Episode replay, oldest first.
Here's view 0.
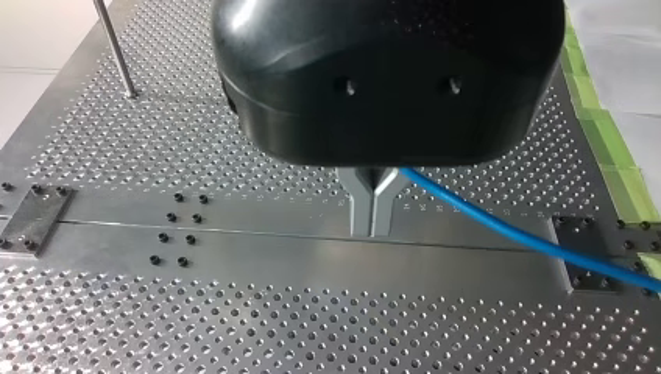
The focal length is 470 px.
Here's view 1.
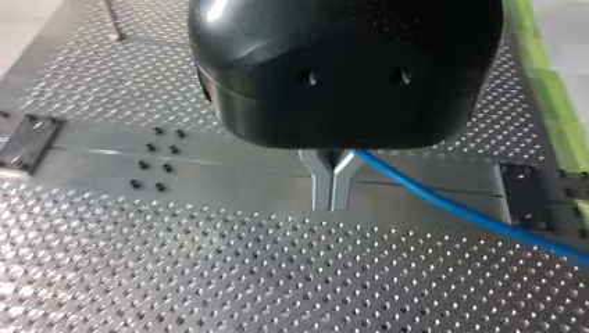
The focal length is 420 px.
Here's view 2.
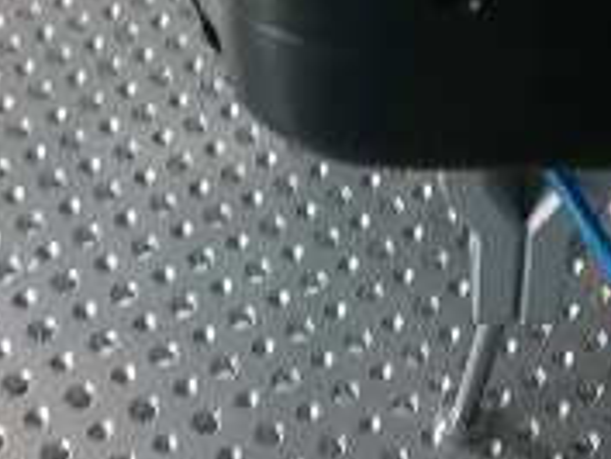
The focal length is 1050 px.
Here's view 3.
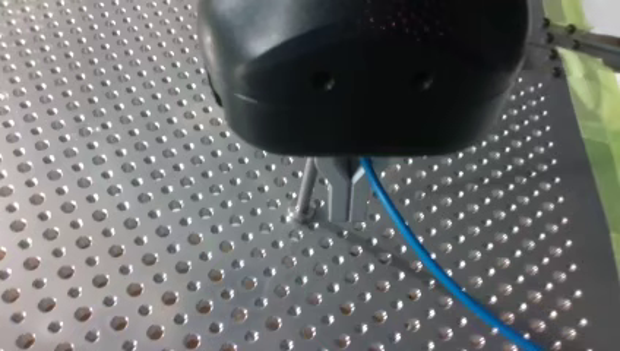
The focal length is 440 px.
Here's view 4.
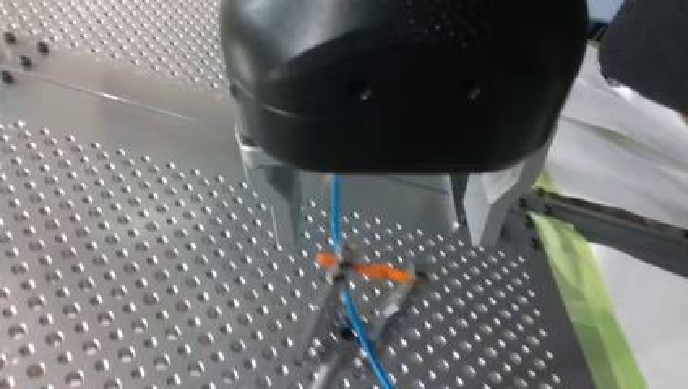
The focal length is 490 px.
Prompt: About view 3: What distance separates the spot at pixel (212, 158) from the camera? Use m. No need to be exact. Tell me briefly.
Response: 0.32 m or so.

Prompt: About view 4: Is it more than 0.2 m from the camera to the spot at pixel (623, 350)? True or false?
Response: True

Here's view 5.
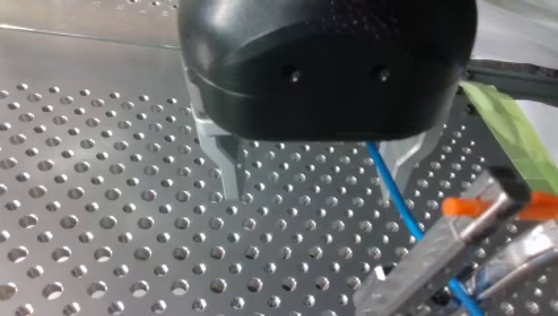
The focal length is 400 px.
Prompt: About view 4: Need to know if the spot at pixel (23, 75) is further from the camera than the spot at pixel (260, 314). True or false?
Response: True

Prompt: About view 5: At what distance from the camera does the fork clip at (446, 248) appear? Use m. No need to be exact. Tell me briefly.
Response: Approximately 0.08 m.

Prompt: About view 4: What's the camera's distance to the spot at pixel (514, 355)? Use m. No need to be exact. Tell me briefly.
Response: Estimated at 0.37 m.

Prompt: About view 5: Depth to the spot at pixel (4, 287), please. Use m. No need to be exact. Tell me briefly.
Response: 0.19 m from the camera.

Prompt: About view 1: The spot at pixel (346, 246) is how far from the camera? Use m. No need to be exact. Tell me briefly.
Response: 0.47 m, roughly.

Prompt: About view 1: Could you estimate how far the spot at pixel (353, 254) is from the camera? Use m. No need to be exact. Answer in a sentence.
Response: Its depth is about 0.46 m.

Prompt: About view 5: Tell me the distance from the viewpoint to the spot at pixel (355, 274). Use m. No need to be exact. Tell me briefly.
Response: Close to 0.24 m.

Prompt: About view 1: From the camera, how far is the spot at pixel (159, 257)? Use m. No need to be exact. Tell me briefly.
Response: Roughly 0.45 m from the viewpoint.

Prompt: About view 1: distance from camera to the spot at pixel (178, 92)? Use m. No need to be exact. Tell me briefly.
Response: 0.61 m from the camera.

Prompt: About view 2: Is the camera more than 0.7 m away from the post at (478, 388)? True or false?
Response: False

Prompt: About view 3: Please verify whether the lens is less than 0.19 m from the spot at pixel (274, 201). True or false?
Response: False

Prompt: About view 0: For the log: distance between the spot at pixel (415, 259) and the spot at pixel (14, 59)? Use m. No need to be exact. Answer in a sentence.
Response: My estimate is 1.93 m.

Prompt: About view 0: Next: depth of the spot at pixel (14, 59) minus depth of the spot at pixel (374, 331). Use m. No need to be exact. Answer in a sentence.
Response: It's 1.33 m deeper.

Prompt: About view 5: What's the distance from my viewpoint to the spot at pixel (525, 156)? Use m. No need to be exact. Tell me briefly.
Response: About 0.37 m.

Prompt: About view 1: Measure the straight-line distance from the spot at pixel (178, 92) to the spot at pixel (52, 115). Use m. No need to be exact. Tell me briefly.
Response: Roughly 0.17 m in a straight line.

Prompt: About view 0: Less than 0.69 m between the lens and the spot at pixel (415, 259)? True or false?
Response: True

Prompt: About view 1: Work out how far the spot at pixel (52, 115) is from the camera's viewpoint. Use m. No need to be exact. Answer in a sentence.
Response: That's 0.57 m.

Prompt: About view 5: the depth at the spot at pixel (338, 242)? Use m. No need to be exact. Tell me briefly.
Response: Depth: 0.26 m.

